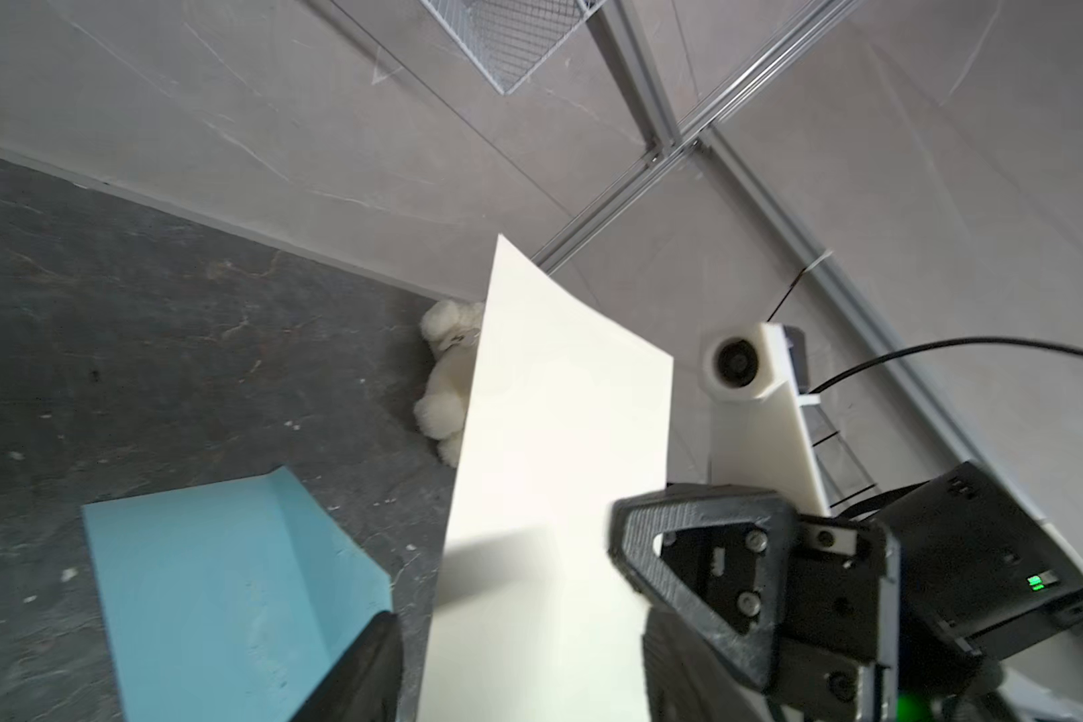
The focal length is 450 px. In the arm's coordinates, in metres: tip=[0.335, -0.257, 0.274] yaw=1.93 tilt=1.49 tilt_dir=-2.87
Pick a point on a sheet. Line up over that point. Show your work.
Sheet: at (557, 488)
Spot straight below the gripper: (463, 674)
Offset right in the image ~ 0.008 m
Offset up in the image ~ 0.042 m
Image right, in the arm's axes = (cos(yaw), sin(yaw)) = (cos(1.93), sin(1.93)) = (-0.352, 0.936)
Image up, in the arm's axes = (-sin(yaw), cos(yaw)) = (-0.936, -0.352)
Move = offset right * image right + offset up * image up = 0.008 * (-0.352, 0.936) + 0.042 * (-0.936, -0.352) = (-0.042, -0.007) m
Goal = tip + move = (0.335, -0.257) + (-0.042, -0.007) = (0.293, -0.264) m
Length of the move = sqrt((-0.042)**2 + (-0.007)**2) = 0.043 m
Lined up before the move (within 0.02 m)? 0.043 >= 0.02, so no
